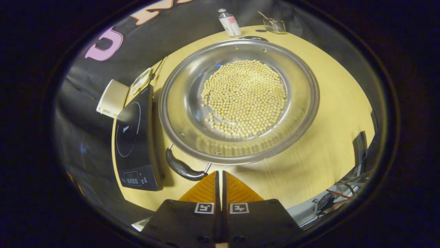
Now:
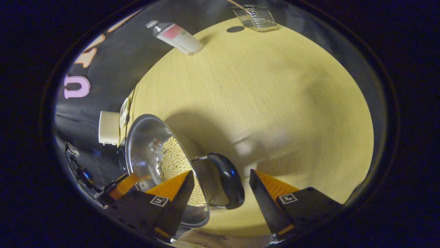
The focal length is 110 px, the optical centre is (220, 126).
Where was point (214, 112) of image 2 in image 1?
hidden
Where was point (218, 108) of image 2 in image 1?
hidden
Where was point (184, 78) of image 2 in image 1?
hidden
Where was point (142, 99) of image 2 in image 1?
[176, 62]
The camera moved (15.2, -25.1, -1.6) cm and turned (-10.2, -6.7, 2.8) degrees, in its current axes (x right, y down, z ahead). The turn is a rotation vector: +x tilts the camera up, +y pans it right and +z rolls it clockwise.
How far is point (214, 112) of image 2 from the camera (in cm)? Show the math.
Same point in image 1: hidden, so can't triangulate
Depth by eye ≈ 19.8 cm
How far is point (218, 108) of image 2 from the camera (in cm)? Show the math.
Same point in image 1: hidden, so can't triangulate
Depth by eye ≈ 19.6 cm
